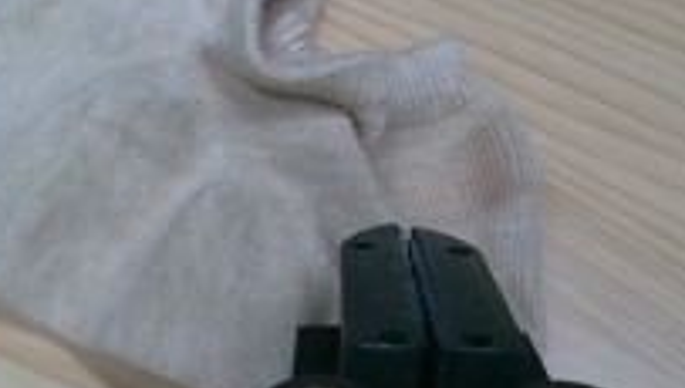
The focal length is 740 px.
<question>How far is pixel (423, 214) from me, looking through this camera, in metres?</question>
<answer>0.11</answer>
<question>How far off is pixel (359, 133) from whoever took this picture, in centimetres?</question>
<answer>12</answer>
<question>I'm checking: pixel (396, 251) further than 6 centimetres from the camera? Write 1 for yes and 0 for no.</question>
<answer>1</answer>
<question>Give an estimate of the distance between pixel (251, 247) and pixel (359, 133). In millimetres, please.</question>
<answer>27</answer>
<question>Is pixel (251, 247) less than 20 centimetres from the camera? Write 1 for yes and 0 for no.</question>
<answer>1</answer>
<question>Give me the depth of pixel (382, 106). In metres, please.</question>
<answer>0.11</answer>
